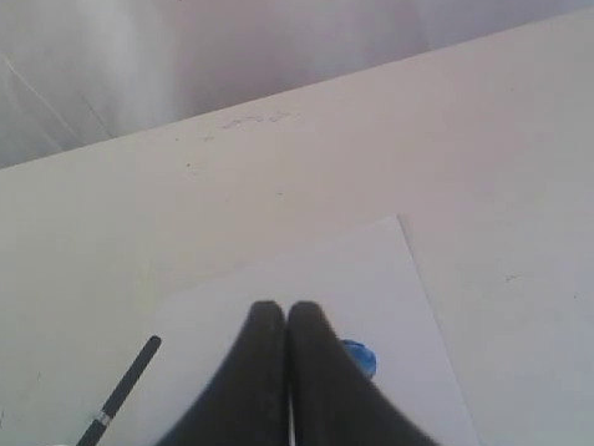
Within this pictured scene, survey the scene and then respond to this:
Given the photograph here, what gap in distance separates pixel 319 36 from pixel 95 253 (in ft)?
1.053

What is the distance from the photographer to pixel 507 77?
50.1 centimetres

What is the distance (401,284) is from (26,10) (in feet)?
1.672

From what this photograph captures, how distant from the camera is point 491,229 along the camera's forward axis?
420 mm

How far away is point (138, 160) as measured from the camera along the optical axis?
24.40 inches

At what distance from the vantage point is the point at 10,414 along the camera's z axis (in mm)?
473

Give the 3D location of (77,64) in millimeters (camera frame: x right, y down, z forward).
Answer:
(-255, -185, 699)

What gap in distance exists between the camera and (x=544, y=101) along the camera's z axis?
0.472 meters

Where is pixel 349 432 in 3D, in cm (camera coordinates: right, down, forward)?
(0.6, 2.5, 7.5)

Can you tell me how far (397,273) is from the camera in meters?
0.425

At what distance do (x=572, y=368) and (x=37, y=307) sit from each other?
420 millimetres

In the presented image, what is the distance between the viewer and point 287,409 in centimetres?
10.1

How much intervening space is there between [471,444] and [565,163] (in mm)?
204

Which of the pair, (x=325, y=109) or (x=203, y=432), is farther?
(x=325, y=109)

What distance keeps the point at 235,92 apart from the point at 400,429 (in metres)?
0.664

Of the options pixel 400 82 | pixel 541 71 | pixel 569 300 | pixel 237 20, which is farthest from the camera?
pixel 237 20

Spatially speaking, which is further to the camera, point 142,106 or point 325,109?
point 142,106

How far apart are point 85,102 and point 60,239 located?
0.763 ft

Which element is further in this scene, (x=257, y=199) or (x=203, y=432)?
(x=257, y=199)

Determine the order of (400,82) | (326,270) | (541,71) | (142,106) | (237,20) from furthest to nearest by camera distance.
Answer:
(142,106) → (237,20) → (400,82) → (541,71) → (326,270)

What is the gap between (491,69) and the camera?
0.514 m

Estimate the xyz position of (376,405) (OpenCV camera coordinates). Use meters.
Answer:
(0.010, 0.024, 0.082)

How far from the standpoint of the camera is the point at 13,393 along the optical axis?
486 mm
